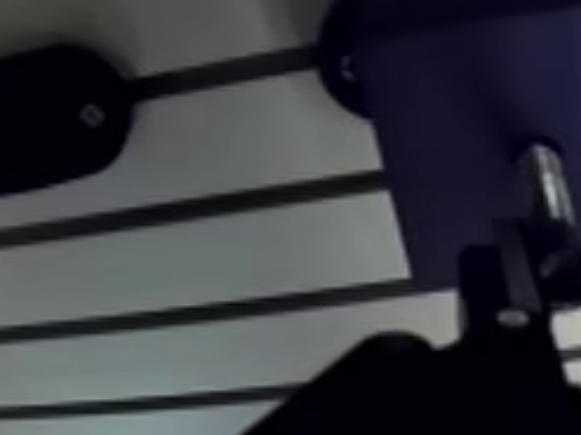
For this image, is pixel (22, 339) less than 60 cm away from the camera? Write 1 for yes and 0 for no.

1

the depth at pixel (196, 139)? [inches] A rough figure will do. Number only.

12

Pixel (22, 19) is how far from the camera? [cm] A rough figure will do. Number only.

28

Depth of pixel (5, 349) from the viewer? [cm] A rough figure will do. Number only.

38

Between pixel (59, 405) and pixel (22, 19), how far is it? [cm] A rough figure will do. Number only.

20

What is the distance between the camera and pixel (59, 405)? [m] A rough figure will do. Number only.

0.41

